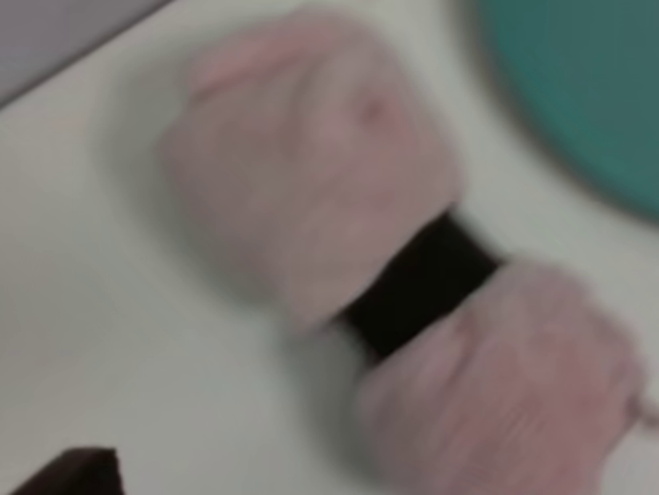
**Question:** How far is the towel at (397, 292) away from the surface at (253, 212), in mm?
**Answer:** 53

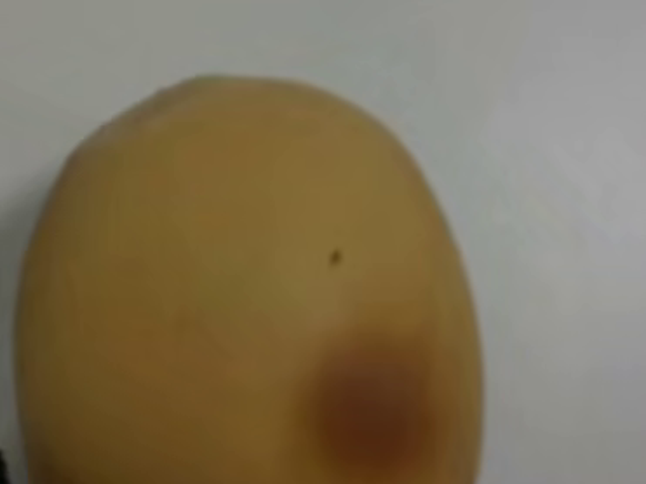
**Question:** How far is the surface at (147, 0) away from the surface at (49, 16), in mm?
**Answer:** 16

